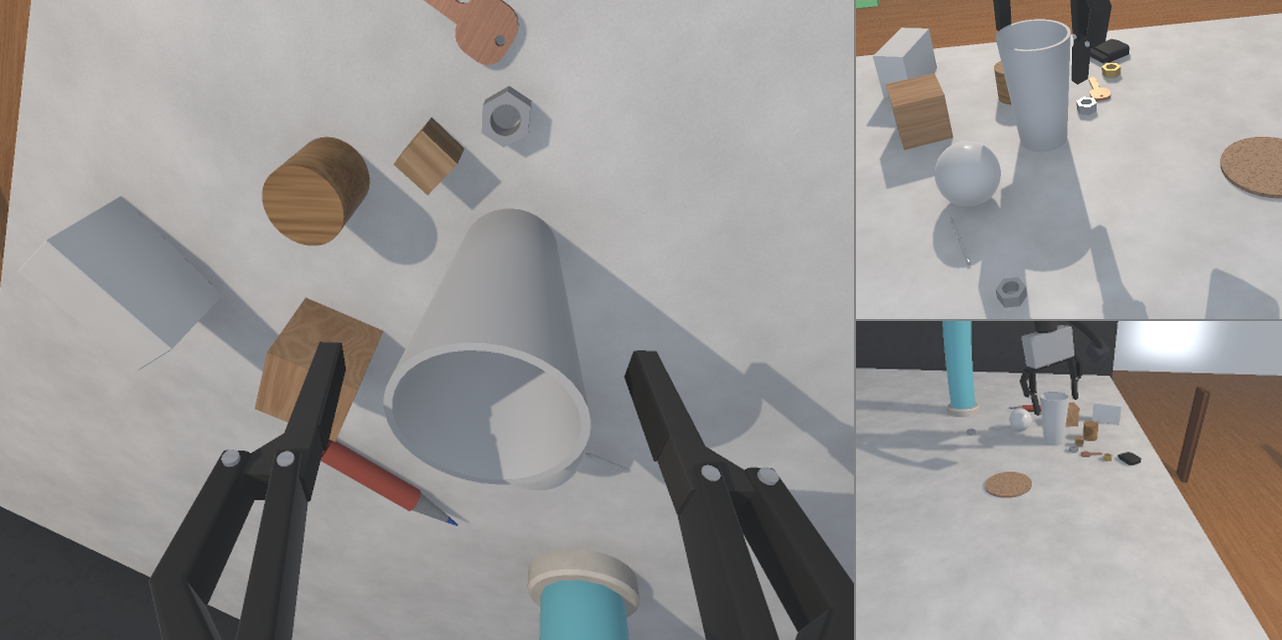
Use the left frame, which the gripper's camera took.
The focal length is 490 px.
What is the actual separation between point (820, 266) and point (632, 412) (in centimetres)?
12.4

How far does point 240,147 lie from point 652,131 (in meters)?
0.191

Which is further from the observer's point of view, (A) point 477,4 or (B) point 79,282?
(B) point 79,282

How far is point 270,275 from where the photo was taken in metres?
0.292

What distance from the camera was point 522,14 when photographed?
0.616 ft

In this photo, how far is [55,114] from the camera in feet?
0.843

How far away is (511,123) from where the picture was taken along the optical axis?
0.212 m

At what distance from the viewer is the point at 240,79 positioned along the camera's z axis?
226mm

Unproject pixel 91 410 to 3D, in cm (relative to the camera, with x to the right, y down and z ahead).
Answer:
(-28.6, 7.7, 42.5)

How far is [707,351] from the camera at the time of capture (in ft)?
0.858

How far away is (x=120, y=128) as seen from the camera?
0.834ft

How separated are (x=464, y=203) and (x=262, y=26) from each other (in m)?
0.115

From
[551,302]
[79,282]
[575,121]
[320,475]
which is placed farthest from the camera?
[320,475]

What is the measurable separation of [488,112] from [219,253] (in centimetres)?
17.7

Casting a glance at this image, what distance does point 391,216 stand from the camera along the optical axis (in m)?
0.252

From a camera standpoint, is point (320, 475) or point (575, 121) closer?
point (575, 121)

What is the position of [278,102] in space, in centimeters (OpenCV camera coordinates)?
(-6.8, -10.0, 22.8)

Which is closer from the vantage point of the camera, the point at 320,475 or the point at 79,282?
the point at 79,282

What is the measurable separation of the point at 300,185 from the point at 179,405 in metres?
0.264

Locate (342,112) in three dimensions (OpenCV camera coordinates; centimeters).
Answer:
(-3.8, -9.5, 22.5)

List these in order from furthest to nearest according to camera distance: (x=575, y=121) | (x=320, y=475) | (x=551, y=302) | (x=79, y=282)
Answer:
1. (x=320, y=475)
2. (x=79, y=282)
3. (x=575, y=121)
4. (x=551, y=302)

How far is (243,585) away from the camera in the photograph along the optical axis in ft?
1.957

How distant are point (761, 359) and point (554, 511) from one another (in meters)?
0.190
